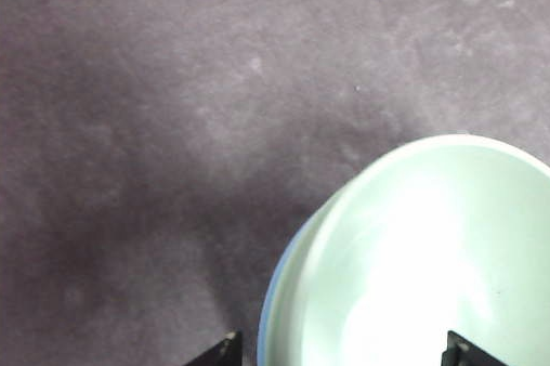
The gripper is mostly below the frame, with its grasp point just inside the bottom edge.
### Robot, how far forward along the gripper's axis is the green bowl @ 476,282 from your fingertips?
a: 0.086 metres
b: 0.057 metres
a

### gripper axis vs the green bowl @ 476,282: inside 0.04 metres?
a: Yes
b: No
b

